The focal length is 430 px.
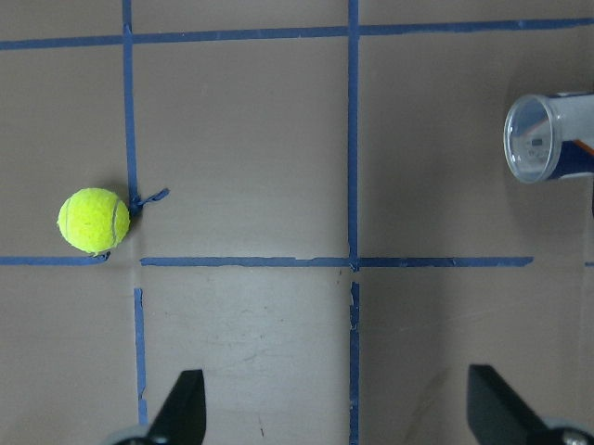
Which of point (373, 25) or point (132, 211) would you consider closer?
point (373, 25)

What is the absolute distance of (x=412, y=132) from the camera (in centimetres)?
44.5

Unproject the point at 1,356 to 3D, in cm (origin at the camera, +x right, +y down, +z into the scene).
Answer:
(-35.2, 15.9, 50.2)

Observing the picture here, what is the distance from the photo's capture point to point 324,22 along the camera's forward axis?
441mm

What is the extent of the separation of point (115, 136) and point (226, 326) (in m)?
0.242

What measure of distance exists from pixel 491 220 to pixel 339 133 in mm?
182

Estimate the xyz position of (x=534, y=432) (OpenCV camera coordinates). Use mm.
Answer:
(60, 54, 109)

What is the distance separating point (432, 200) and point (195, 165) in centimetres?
25.6

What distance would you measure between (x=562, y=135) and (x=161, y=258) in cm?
41.3

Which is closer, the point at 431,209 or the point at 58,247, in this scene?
the point at 431,209

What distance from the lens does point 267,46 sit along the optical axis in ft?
1.466

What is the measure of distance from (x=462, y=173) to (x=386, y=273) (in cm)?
13.1

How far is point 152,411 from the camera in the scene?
494mm

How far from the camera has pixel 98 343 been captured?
19.34 inches

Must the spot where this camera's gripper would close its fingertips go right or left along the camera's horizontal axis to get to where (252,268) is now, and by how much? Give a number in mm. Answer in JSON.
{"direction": "left", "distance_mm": 65}

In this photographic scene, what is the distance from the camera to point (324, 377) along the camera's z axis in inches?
18.71

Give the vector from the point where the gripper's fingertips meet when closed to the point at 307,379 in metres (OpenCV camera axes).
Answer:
(-0.004, 0.117, 0.316)

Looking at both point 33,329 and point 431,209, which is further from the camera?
point 33,329

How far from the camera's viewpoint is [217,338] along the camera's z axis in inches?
18.91

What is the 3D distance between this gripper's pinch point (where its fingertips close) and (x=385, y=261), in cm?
30.9

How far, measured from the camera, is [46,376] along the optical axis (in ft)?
1.640

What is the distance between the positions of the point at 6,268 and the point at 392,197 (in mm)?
443

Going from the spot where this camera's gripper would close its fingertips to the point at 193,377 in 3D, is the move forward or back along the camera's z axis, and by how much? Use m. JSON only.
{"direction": "back", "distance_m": 0.022}

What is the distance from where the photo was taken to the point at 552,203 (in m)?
0.442

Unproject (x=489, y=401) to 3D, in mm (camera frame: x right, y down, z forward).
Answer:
(56, 54, 128)
